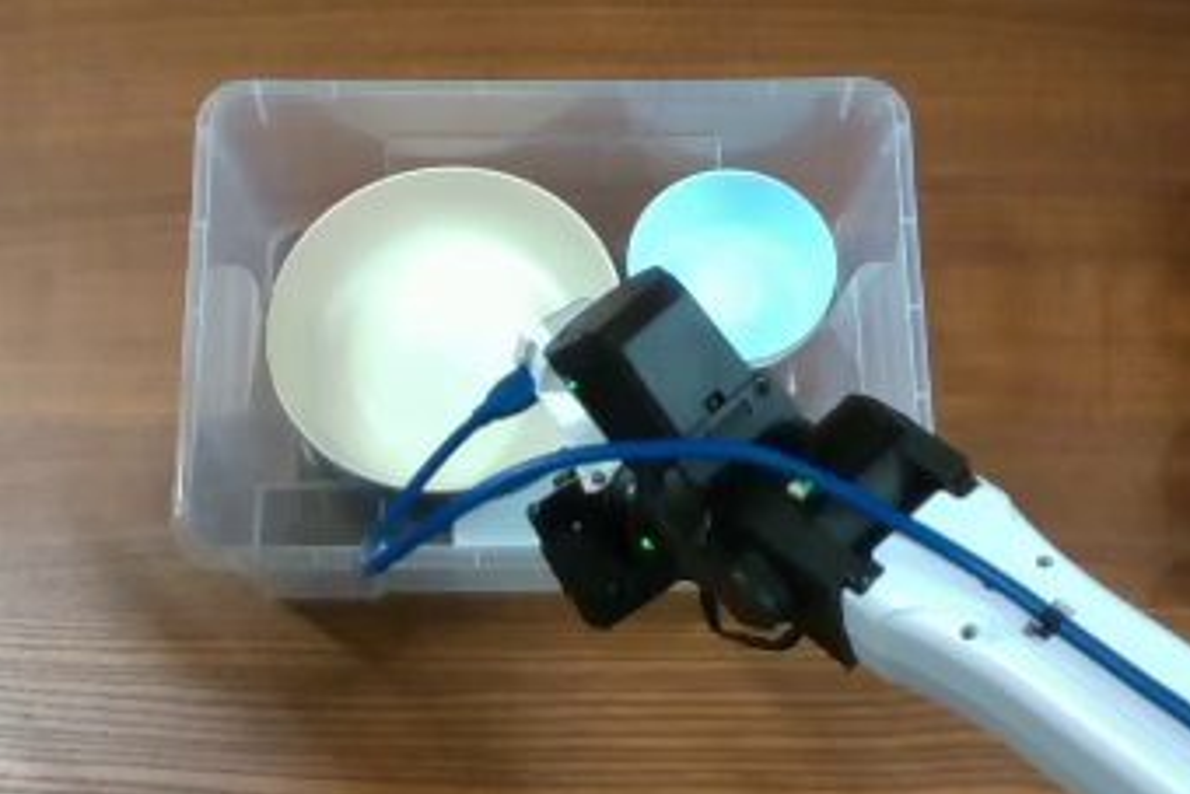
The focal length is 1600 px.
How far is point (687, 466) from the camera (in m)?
0.583
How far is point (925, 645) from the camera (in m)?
0.508
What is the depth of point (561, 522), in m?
0.694
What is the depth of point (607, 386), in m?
0.599
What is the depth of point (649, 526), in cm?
66.0
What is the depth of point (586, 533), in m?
0.698
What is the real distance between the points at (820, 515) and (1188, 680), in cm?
12.6
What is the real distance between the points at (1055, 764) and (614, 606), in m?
0.245
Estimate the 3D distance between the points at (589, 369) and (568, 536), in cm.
11.7
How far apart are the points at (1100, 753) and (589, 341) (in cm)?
23.4
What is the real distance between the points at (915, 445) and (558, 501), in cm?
19.7
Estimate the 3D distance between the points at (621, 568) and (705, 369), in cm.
14.5
